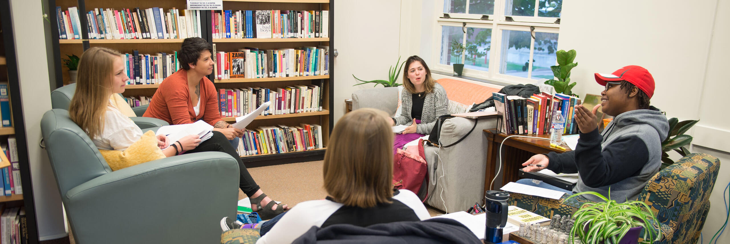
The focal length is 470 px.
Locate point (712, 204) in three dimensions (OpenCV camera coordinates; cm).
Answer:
(186, 44, 249)

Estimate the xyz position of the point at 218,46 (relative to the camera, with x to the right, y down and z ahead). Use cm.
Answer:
(-124, -64, 394)

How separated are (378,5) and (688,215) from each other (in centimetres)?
323

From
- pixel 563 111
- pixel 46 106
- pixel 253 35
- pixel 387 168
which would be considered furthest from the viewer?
pixel 253 35

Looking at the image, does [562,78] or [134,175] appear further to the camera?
[562,78]

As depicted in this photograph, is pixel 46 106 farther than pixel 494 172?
No

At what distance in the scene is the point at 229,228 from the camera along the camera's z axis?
159cm

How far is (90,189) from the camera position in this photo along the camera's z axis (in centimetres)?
185

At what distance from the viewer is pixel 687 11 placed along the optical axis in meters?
2.54

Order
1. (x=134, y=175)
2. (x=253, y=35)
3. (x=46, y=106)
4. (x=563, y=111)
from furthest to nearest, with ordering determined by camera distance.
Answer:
1. (x=253, y=35)
2. (x=563, y=111)
3. (x=46, y=106)
4. (x=134, y=175)

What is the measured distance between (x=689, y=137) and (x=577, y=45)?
1.06 metres

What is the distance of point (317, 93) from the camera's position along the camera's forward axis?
419cm

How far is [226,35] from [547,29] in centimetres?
252

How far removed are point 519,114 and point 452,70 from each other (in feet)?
5.83

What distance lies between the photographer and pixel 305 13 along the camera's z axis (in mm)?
3947

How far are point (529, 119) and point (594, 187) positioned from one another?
0.89m

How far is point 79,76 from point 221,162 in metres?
0.71

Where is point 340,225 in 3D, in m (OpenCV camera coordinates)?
(-0.06, 0.24, 1.07)

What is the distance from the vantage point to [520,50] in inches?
152

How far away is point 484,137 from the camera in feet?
9.98

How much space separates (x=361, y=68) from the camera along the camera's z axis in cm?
452

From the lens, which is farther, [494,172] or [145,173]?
[494,172]

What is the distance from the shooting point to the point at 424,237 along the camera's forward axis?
3.56ft
